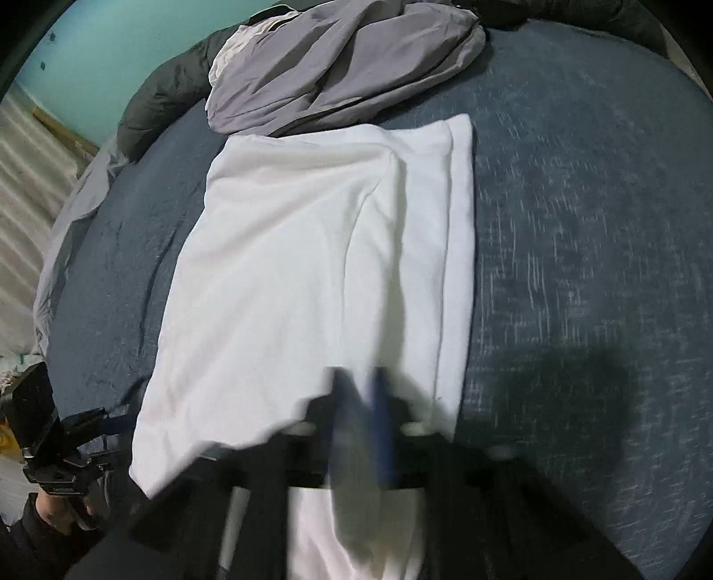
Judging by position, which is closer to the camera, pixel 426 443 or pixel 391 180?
pixel 426 443

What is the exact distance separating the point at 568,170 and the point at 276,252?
0.206m

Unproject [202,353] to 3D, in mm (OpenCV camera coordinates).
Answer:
(-106, 33, 166)

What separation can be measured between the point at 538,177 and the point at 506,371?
124 mm

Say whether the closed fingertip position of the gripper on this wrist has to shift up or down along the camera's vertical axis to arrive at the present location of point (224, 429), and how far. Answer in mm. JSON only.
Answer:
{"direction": "down", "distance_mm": 39}

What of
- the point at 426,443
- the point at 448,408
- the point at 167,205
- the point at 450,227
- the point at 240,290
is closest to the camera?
the point at 426,443

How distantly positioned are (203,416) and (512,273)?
0.201 meters

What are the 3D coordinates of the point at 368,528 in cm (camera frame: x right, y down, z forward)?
(0.6, 10.0, 9.2)

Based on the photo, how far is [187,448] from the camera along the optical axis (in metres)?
0.139

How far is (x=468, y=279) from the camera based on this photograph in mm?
127

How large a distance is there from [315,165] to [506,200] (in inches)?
5.26

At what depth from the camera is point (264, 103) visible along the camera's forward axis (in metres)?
0.244

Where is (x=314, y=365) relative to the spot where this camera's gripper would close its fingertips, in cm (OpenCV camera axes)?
(-2.2, -0.6, 0.6)

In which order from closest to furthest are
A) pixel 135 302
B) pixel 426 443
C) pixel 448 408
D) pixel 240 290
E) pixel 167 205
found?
pixel 426 443, pixel 448 408, pixel 240 290, pixel 135 302, pixel 167 205

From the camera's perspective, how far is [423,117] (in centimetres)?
19.1

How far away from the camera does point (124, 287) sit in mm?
299

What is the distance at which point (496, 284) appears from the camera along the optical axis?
0.123m

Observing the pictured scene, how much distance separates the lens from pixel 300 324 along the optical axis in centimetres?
14.7

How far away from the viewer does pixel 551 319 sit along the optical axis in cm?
10.6

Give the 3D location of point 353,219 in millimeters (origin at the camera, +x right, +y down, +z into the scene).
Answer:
(-1, -49, 152)

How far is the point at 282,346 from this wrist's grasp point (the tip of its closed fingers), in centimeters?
4.7

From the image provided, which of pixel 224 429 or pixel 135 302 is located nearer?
pixel 224 429

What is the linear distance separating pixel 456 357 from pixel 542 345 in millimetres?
42

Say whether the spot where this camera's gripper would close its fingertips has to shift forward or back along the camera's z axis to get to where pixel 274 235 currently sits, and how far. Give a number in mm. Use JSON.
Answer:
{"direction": "forward", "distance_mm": 48}

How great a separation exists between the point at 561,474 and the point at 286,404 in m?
0.141

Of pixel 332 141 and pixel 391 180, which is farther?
pixel 332 141

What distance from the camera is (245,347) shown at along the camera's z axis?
156mm
